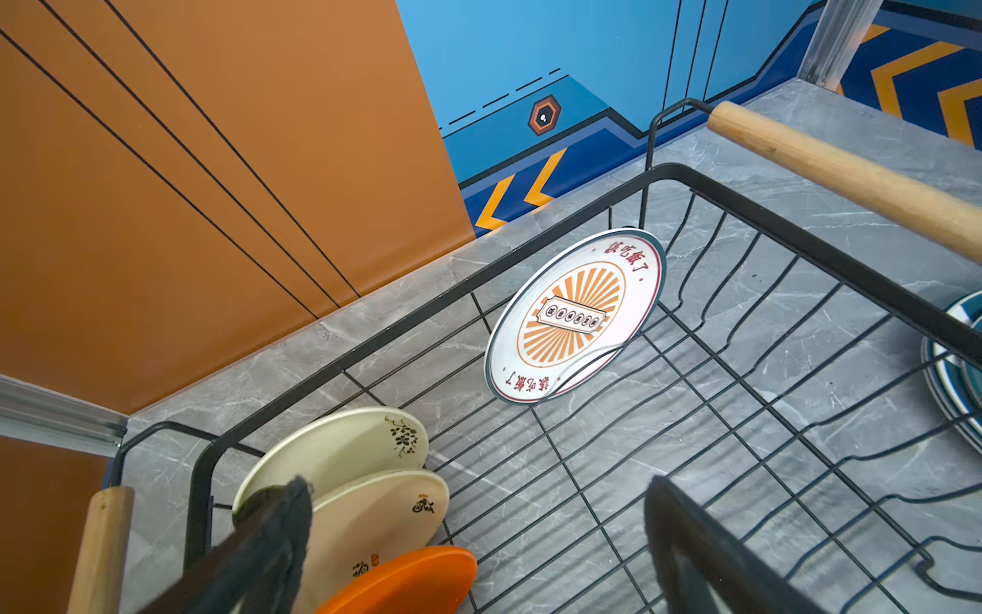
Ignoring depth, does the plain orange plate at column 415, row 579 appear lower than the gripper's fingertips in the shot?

yes

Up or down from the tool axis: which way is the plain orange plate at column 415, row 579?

down

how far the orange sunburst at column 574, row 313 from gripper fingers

227 mm

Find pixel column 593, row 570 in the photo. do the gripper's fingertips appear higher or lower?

higher

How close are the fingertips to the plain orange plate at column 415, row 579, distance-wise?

174 mm

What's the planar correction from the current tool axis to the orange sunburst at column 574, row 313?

right 87 mm / down 56 mm

